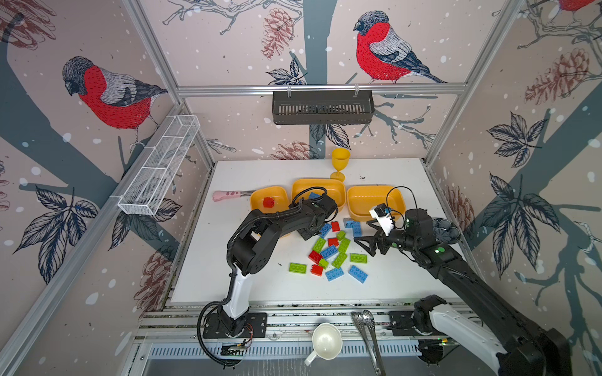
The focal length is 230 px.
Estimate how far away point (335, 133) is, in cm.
118.2
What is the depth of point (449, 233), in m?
0.941
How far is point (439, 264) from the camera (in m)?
0.545
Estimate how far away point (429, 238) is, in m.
0.614
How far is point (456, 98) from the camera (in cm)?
101.0
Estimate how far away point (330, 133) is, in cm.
118.3
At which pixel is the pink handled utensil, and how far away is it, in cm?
(217, 195), 106.9 cm
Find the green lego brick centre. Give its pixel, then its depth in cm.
(319, 245), 92.6 cm
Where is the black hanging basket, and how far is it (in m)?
(315, 107), 1.100 m
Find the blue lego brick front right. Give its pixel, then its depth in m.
(359, 275), 0.837 m
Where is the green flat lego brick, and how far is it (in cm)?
(302, 268), 86.3 cm
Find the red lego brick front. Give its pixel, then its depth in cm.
(317, 270), 86.5 cm
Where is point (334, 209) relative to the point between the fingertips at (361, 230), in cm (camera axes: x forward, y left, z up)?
4.1, 8.8, 6.7
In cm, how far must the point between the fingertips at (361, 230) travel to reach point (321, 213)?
16.6
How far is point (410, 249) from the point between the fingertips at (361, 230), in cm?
17.2
